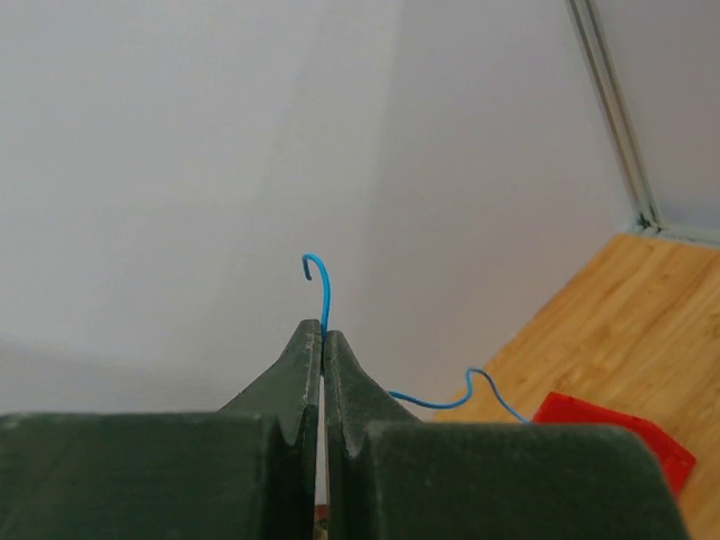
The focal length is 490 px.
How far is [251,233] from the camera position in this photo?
68.3 cm

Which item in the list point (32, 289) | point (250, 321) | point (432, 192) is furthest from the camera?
point (432, 192)

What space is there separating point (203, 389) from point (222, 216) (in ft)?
0.85

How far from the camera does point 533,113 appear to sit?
2.861 feet

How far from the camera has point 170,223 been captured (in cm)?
62.8

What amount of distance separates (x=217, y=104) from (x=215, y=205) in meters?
0.13

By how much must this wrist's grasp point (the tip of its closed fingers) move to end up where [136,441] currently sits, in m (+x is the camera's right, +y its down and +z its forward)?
(-0.004, -0.008, -0.116)

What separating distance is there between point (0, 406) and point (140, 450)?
0.72m

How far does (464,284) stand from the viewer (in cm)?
88.7

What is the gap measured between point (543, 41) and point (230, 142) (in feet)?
1.87

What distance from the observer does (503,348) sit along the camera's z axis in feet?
3.17

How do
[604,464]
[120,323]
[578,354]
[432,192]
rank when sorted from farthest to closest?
[578,354]
[432,192]
[120,323]
[604,464]

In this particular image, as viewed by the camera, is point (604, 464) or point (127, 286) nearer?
point (604, 464)

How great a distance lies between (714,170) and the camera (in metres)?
0.89

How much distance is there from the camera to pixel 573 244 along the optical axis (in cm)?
99.3

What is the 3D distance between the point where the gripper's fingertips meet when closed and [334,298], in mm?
623

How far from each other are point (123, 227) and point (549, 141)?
2.409 ft

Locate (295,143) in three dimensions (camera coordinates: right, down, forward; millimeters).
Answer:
(-92, -178, 683)

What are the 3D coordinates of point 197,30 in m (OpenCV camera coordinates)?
(-0.202, -0.297, 0.590)

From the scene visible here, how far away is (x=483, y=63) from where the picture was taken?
798 millimetres

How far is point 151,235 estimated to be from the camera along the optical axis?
2.035 feet

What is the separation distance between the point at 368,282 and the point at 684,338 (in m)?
0.50

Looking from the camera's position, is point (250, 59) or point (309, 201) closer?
point (250, 59)

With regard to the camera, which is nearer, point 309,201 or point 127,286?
point 127,286

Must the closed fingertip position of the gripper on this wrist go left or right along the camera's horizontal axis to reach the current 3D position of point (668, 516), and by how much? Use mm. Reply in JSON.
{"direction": "right", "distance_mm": 31}

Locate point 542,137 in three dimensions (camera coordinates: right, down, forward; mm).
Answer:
(325, -237, 894)

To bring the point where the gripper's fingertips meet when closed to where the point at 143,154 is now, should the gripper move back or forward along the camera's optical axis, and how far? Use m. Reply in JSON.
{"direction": "forward", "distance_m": 0.445}
